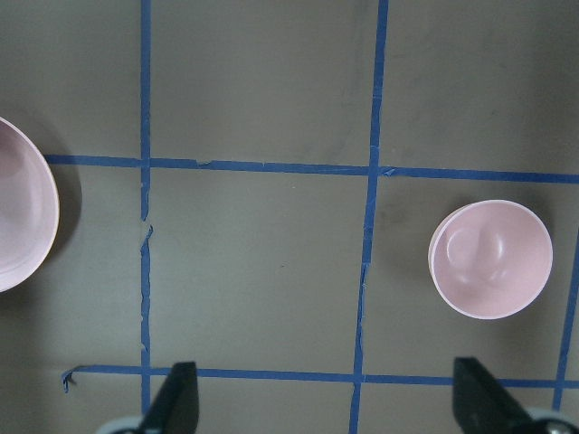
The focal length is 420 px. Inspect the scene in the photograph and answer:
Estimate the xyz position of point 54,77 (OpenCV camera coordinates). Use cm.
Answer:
(-24.2, -14.5, 42.9)

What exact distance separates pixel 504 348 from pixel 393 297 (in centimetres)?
14.3

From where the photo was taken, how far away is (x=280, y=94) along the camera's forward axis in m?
0.432

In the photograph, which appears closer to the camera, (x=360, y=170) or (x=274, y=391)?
(x=360, y=170)

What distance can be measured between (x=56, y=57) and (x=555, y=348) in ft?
2.054

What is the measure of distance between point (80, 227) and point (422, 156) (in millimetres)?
371

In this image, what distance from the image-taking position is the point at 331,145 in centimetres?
44.0

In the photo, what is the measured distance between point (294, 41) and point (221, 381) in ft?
1.241

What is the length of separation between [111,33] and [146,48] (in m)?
0.037

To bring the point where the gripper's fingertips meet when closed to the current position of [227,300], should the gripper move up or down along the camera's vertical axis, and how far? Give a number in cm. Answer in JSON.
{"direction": "down", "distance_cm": 3.3}

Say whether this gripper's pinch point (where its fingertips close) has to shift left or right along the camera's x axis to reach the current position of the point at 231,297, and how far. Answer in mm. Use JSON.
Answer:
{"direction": "left", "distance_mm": 78}

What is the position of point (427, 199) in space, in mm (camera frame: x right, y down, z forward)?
(146, -21, 450)

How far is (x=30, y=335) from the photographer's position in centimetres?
47.0

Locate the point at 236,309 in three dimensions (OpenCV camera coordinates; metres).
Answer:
(-0.060, 0.101, 0.466)

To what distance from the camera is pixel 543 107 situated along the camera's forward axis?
1.428ft

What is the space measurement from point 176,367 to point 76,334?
1.292 ft

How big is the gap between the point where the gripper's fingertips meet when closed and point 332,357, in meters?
0.332

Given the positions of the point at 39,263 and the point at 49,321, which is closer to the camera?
the point at 39,263

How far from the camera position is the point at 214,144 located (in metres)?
0.439

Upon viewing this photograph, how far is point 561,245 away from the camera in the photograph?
45.9 centimetres

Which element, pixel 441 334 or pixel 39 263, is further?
pixel 441 334

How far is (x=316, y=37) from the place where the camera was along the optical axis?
0.424m

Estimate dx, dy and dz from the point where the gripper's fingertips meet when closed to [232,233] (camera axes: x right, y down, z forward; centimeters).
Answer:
(-7.5, -4.1, 29.3)

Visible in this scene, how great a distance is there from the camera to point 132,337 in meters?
0.471

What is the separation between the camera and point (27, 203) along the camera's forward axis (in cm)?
44.3
